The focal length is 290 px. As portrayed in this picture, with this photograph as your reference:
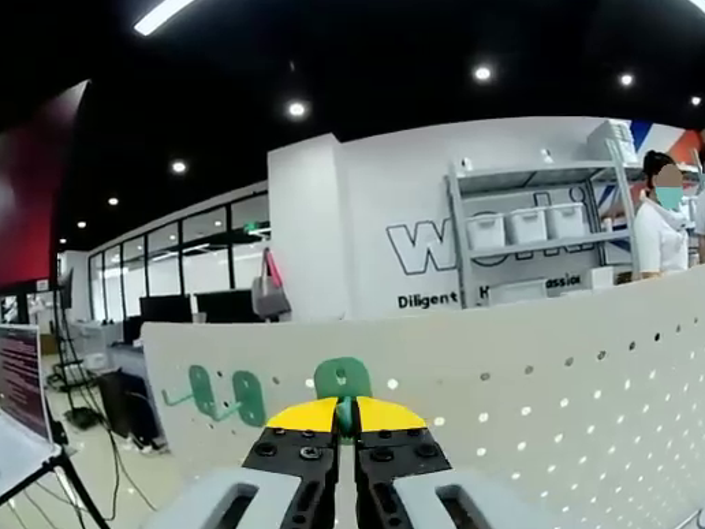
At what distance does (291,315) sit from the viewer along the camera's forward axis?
254.6cm

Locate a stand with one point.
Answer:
[79, 484]

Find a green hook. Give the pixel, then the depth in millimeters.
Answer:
(343, 377), 119 millimeters

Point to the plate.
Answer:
(560, 391)

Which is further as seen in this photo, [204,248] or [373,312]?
[204,248]

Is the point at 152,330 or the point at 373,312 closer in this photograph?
the point at 152,330

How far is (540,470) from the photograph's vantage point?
11.9cm

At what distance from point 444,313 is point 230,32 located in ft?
8.20

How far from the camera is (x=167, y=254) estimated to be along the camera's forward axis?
13.153 feet

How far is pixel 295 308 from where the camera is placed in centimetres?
254.2

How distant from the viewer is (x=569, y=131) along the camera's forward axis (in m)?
2.11

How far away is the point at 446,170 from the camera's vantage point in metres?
2.48

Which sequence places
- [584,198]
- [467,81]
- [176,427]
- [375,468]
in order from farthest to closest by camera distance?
[467,81]
[584,198]
[176,427]
[375,468]

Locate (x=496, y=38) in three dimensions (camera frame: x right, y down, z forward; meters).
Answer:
(1.245, -1.924, 1.666)

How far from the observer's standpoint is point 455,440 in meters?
0.14

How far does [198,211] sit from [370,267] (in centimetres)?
288.5

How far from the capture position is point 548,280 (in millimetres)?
2136

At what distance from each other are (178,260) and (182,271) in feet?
0.65

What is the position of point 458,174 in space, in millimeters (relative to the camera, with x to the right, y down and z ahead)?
(738, -626, 1847)

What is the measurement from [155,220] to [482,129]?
5.20 m
